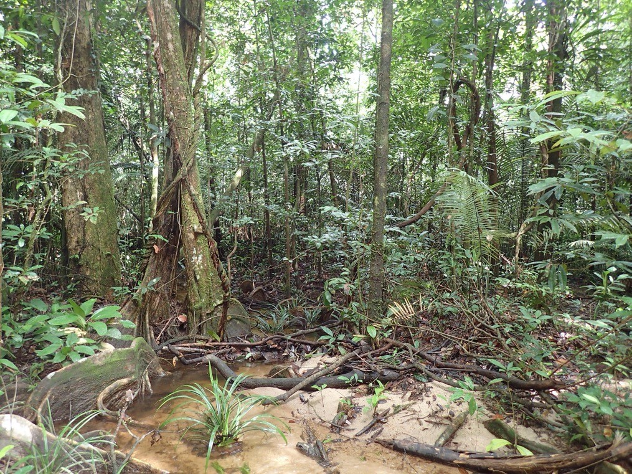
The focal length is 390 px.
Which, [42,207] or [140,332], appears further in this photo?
[140,332]

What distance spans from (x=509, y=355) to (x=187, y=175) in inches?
167

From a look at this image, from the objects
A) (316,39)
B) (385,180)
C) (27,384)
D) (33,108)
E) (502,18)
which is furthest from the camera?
(316,39)

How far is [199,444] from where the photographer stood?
9.91 ft

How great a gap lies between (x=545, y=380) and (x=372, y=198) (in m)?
4.85

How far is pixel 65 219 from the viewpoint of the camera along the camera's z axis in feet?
19.4

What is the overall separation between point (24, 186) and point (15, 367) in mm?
3955

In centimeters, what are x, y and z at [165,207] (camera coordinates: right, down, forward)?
(-202, -40, 525)

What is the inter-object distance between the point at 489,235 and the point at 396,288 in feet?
4.28

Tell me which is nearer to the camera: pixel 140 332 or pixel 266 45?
pixel 140 332

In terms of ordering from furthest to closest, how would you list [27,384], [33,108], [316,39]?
[316,39]
[27,384]
[33,108]

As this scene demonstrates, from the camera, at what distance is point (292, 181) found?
8.78 m

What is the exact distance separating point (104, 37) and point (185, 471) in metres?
7.09

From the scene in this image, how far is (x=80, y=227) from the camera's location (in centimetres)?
594

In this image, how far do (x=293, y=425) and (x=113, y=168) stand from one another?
644cm

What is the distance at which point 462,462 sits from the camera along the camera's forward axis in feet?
8.61

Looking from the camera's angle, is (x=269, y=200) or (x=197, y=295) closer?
(x=197, y=295)

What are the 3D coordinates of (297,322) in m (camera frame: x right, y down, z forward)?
(-0.31, 1.40, 6.39)

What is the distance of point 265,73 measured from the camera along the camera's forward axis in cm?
705

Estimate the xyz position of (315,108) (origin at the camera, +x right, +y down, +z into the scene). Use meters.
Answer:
(-0.01, -2.06, 6.25)

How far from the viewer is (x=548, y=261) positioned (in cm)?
379

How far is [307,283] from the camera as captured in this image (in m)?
8.16

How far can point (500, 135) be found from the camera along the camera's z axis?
22.1ft
